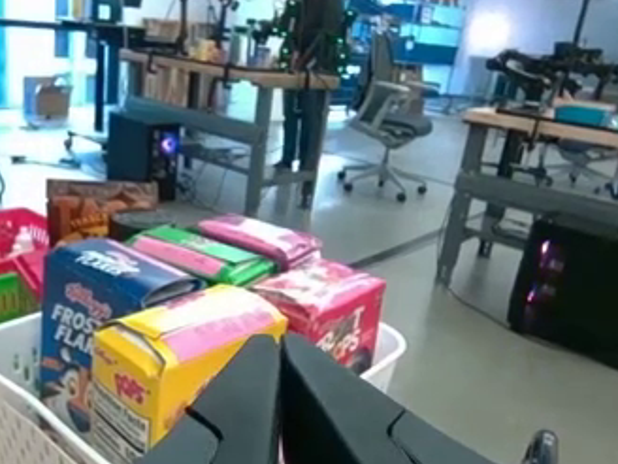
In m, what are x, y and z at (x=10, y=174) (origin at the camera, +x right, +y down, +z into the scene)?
(-1.577, -0.307, 3.076)

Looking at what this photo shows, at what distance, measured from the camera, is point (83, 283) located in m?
0.266

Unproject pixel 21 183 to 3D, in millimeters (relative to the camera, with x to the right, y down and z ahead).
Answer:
(-1459, -247, 2964)

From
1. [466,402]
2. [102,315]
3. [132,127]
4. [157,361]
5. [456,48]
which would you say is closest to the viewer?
[157,361]

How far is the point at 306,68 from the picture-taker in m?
2.660

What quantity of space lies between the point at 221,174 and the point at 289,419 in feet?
11.412

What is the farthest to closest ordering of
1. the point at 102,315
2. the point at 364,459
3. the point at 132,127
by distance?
the point at 132,127, the point at 102,315, the point at 364,459

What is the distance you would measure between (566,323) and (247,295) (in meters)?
1.964

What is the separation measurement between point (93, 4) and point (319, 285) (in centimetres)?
363.3

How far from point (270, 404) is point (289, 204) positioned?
10.244 feet

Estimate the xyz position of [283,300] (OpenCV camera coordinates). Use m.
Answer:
(-0.012, 0.031, 0.275)

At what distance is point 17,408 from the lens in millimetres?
246

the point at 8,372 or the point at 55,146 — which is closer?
the point at 8,372

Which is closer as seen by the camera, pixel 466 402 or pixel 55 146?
pixel 466 402

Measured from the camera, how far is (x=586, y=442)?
154.0 centimetres

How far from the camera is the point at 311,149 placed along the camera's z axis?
3085mm

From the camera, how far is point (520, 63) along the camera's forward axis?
1.996 m

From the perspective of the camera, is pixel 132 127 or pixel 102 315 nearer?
pixel 102 315

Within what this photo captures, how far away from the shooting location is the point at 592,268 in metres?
1.953

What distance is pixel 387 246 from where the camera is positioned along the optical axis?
277.7cm

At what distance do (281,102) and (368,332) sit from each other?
9.444 feet

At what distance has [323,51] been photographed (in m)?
2.744

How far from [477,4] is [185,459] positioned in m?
4.364
